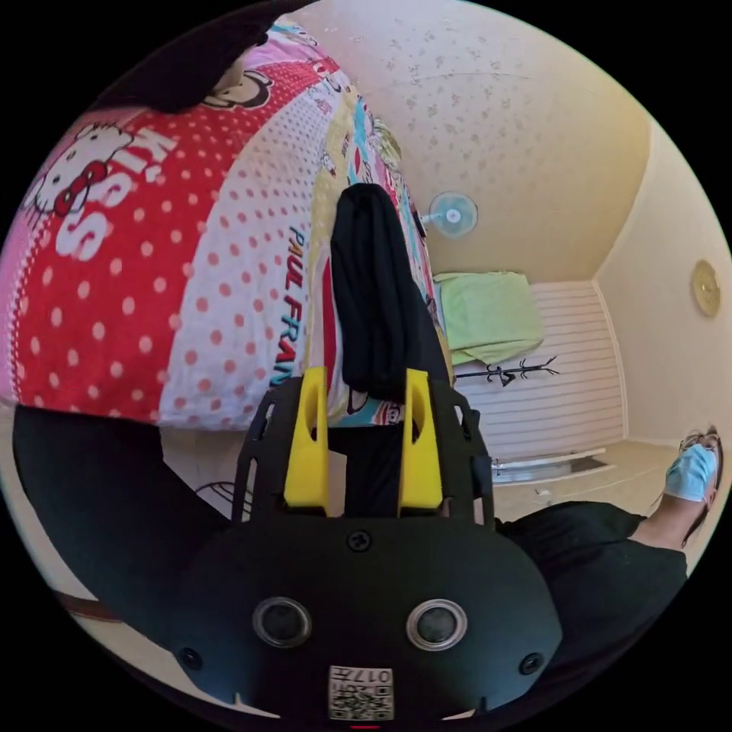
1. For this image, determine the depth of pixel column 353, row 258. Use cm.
Roughly 30cm.
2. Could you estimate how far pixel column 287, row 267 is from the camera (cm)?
That's 19cm.
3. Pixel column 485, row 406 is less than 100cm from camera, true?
no
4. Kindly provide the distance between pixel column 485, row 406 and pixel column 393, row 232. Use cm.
Just about 266cm.
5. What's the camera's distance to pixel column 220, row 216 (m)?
0.12m, roughly.
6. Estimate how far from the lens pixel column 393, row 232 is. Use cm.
29cm from the camera.
